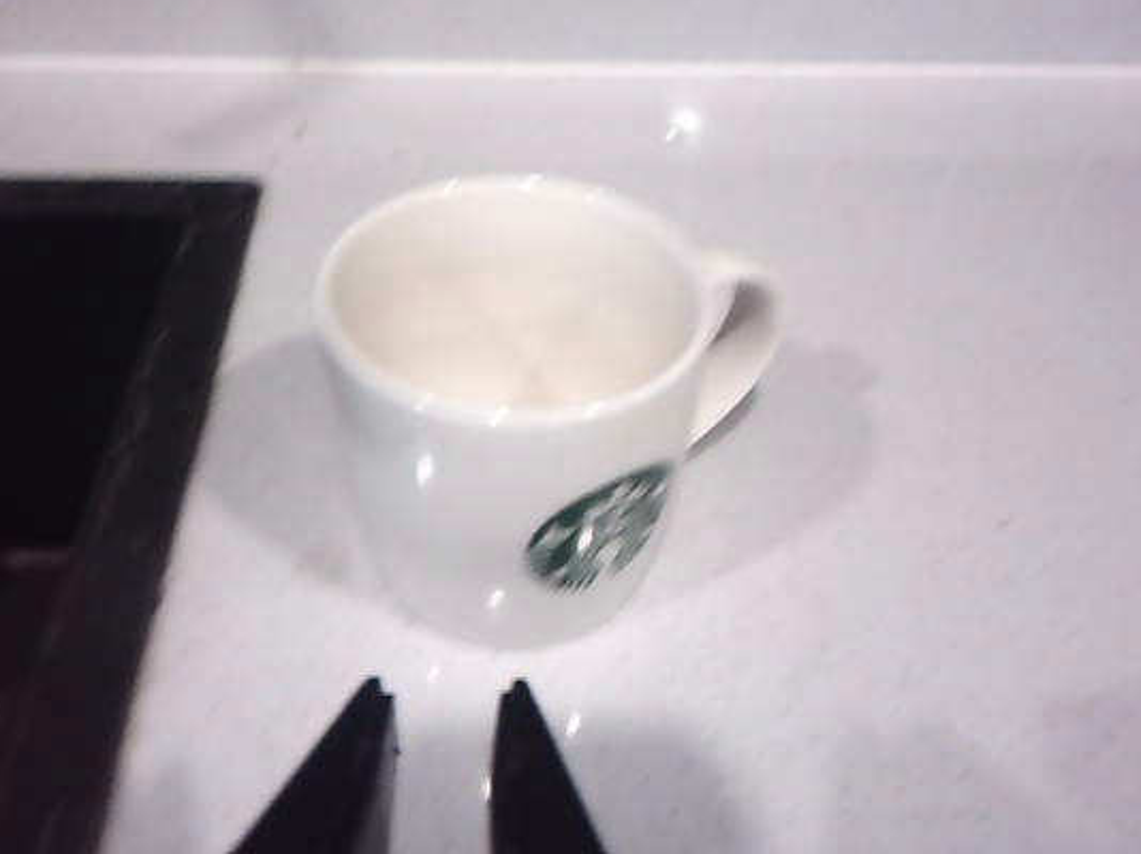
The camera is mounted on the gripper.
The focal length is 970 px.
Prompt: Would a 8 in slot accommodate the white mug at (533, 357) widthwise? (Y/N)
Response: Y

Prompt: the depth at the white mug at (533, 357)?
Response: ~27.6 cm

